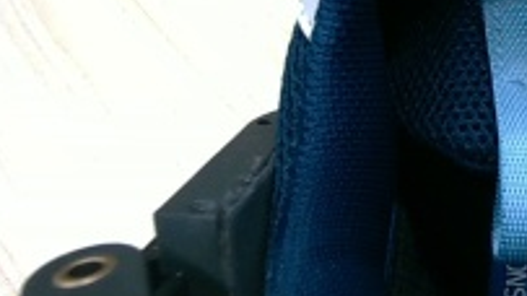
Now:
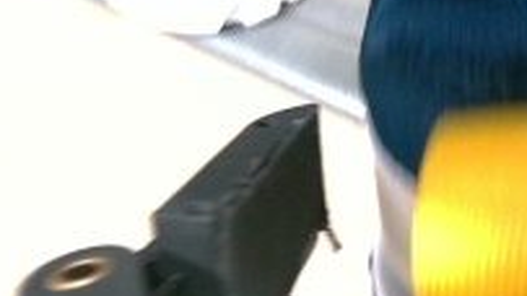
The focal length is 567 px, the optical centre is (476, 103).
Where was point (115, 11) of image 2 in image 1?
out of view
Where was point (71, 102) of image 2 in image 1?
out of view
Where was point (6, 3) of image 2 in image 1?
out of view
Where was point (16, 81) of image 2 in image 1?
out of view
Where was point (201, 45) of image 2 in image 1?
out of view
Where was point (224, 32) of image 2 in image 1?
out of view
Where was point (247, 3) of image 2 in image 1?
out of view
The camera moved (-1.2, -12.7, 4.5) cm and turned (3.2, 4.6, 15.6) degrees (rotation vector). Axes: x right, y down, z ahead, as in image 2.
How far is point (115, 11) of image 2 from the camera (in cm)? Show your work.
In image 1: out of view, so can't triangulate
Depth: about 22.5 cm
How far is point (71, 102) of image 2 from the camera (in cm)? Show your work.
In image 1: out of view, so can't triangulate
Depth: about 20.6 cm
